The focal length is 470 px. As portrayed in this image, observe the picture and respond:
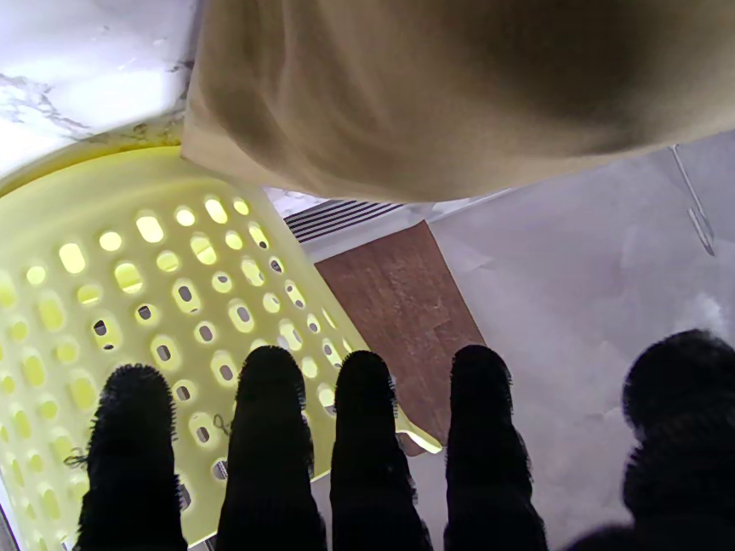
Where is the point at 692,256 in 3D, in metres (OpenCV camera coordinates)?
(0.552, -0.032, 0.774)

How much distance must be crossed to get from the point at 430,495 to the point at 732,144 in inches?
33.51

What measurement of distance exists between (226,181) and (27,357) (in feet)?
0.380

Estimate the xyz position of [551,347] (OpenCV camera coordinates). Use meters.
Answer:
(0.261, 0.102, 0.650)

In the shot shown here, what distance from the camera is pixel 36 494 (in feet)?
0.629

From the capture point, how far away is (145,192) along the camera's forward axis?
0.698 ft

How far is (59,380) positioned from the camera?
7.50 inches

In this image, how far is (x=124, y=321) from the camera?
19.5cm

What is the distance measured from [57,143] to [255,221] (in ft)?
0.285

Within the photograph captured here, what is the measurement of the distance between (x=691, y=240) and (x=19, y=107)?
913 mm

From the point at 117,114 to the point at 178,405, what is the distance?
121 millimetres

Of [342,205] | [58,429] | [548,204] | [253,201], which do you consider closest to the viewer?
[58,429]

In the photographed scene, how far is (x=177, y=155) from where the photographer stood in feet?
0.752

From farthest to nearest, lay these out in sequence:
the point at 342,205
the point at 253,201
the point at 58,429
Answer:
the point at 342,205 > the point at 253,201 > the point at 58,429

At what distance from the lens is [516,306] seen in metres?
0.642

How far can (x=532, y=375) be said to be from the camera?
2.064ft

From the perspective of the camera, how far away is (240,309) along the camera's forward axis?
0.210 metres

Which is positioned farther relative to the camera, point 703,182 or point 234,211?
point 703,182

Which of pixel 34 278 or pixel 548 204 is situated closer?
pixel 34 278

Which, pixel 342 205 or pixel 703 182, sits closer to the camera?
pixel 342 205

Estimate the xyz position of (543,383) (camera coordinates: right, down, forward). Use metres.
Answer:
(0.243, 0.151, 0.632)

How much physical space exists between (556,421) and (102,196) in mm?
612

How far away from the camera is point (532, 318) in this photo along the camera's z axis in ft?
2.126
